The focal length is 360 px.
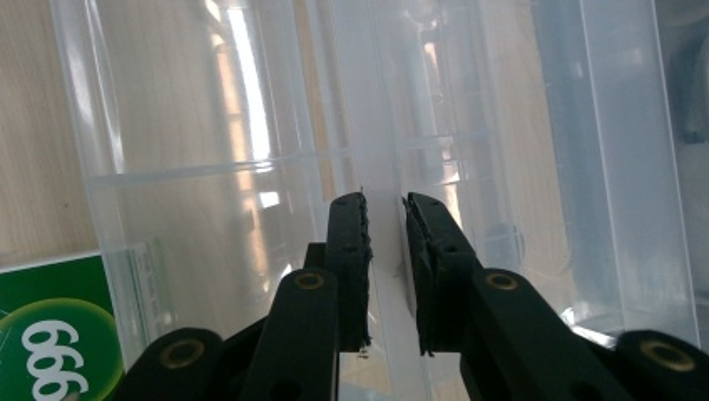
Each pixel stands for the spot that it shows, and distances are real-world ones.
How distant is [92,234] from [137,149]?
0.060 metres

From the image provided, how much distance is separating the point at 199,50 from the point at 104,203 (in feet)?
0.378

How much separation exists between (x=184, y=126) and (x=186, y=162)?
0.024m

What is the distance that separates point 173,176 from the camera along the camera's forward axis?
0.232 m

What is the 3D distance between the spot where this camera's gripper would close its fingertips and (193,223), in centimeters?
16.6

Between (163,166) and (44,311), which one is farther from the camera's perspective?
(163,166)

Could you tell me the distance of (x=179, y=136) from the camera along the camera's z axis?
0.235 metres

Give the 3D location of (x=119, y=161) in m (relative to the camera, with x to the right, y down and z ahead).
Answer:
(-0.146, -0.025, 0.225)

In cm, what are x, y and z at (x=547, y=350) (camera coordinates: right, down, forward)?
(2.9, 2.2, 5.4)

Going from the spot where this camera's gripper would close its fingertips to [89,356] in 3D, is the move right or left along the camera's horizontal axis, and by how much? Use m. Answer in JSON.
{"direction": "left", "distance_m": 0.118}

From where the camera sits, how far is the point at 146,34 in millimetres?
234

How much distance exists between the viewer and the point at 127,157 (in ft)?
0.744

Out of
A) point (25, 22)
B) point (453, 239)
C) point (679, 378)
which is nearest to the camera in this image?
point (679, 378)

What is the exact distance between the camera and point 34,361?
142 millimetres

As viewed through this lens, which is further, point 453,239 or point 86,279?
point 86,279

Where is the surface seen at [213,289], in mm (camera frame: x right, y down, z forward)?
(-91, 57, 235)

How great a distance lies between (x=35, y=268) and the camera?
145mm

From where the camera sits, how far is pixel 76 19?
22.3cm

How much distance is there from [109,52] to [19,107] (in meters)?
0.060

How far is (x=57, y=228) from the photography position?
218 millimetres

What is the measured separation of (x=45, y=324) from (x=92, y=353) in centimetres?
2.1

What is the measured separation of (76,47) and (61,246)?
0.122 m

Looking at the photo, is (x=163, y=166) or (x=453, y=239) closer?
(x=453, y=239)

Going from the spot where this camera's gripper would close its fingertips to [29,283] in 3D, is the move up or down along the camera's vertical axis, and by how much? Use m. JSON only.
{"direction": "down", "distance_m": 0.024}

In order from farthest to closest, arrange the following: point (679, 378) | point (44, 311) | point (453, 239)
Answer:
point (44, 311), point (453, 239), point (679, 378)

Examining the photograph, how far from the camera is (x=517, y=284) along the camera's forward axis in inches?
2.81

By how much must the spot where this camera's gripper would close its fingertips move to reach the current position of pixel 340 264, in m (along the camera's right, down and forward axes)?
(-0.012, 0.006, -0.033)
